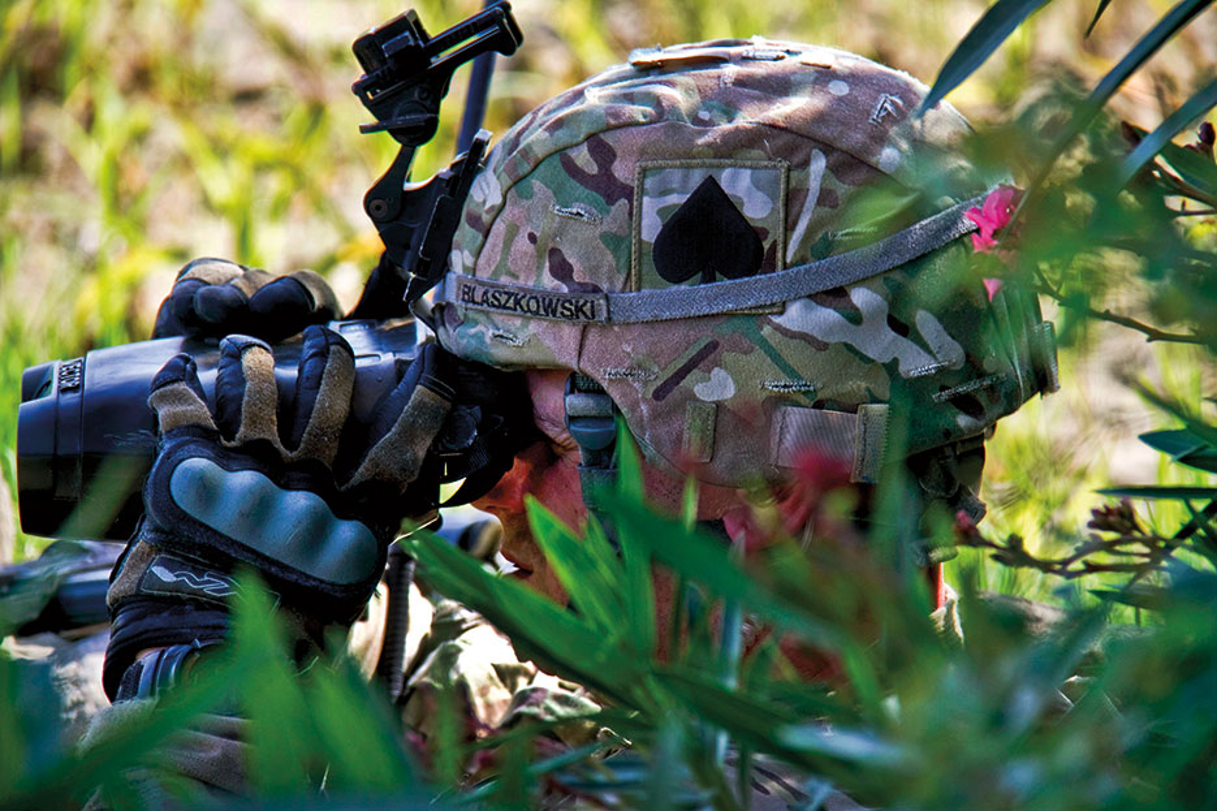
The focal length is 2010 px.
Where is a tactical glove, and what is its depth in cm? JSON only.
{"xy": [270, 492], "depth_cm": 97.5}
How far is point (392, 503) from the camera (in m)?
1.026
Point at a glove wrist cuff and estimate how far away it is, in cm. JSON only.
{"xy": [156, 633], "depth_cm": 97.0}
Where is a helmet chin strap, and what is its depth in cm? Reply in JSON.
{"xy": [594, 443], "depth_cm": 103.4}
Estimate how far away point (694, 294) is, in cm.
99.2
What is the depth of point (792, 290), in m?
0.983
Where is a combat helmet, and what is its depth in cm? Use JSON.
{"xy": [747, 263], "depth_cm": 99.0}
